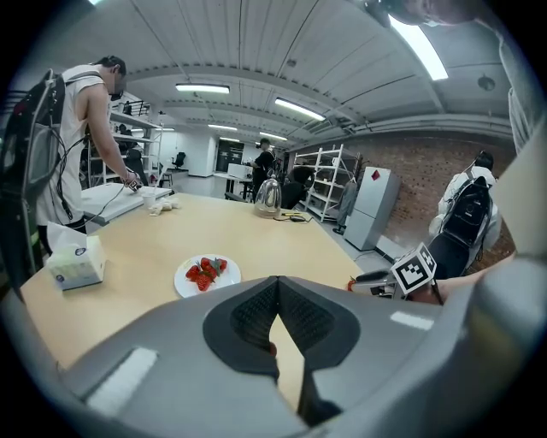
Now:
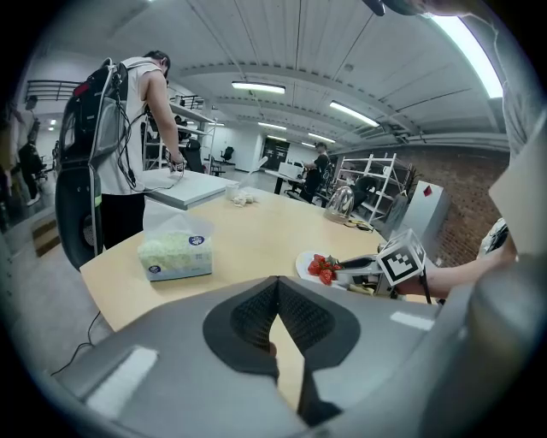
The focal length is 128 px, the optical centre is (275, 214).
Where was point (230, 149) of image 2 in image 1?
[181, 154]
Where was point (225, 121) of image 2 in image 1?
[174, 126]
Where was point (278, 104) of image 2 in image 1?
[226, 105]
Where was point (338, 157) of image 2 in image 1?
[289, 154]
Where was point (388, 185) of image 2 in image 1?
[338, 175]
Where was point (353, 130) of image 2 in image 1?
[302, 126]
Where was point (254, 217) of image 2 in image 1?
[164, 225]
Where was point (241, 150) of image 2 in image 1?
[194, 155]
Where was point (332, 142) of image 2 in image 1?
[284, 140]
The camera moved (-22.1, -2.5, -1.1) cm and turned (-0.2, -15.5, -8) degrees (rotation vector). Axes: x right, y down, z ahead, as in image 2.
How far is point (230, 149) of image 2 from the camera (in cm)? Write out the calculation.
Same point in image 1: (181, 154)
Lens distortion: too large to triangulate
Estimated depth ≈ 523.2 cm
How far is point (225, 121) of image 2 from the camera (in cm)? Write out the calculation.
Same point in image 1: (174, 126)
Lens distortion: too large to triangulate
Estimated depth ≈ 494.2 cm
